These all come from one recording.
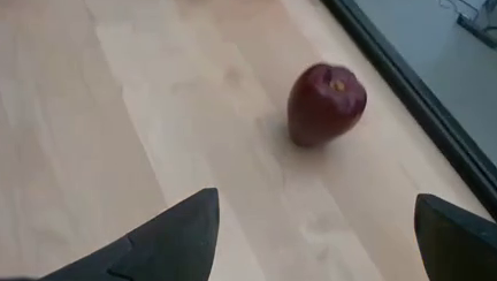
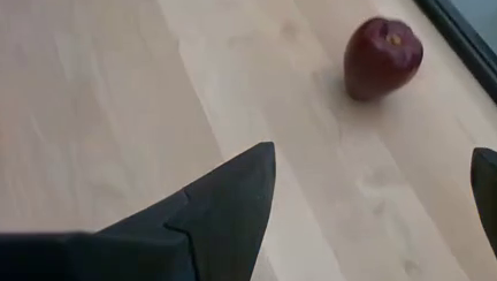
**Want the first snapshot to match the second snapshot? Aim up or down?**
Down

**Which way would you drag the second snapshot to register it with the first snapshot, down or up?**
Down

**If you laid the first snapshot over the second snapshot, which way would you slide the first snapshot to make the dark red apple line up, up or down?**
Up

